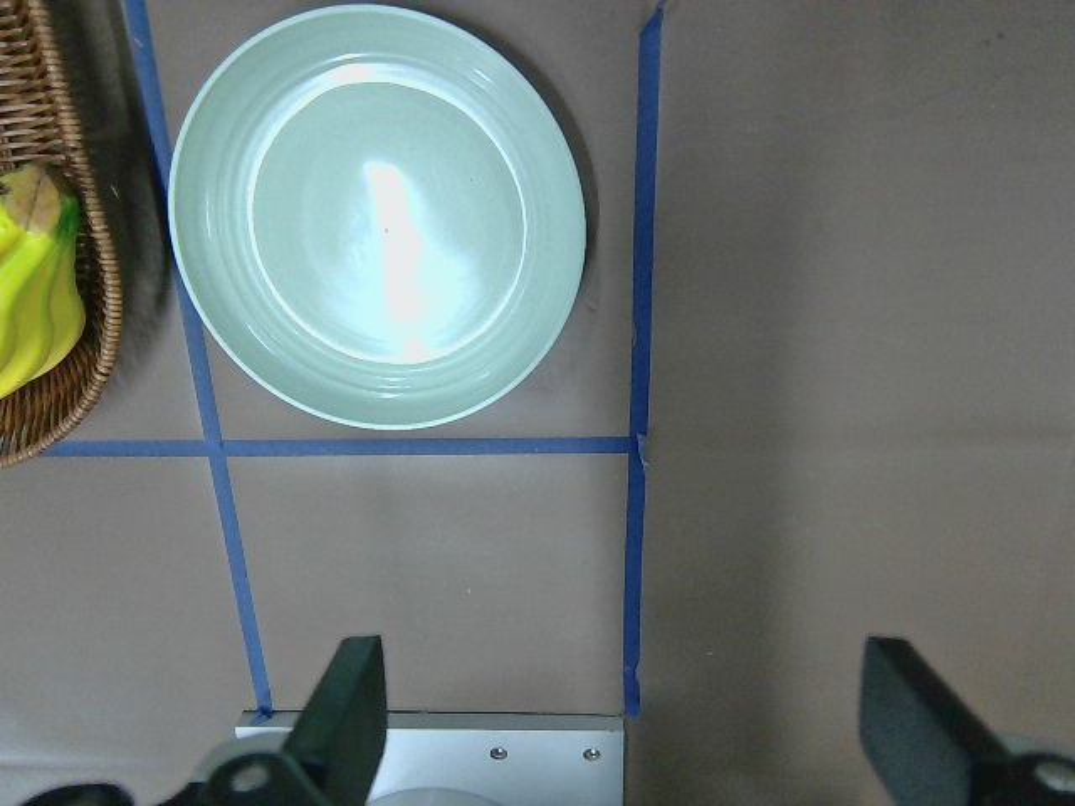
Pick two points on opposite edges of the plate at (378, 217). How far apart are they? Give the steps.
True span ≈ 19.4 cm
Opposite edges: (170, 217), (583, 217)
Span in pixels = 583 - 170 = 413 px
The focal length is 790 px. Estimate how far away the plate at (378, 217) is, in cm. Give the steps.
Distance from the camera = focal length × true span / span in pixels = 790 × 19.4 / 413 = 37.1 cm
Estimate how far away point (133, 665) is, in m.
0.502
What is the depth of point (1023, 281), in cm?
39.6
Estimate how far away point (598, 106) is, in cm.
37.0
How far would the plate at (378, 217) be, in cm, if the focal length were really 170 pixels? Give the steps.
Distance from the camera = focal length × true span / span in pixels = 170 × 19.4 / 413 = 8.0 cm
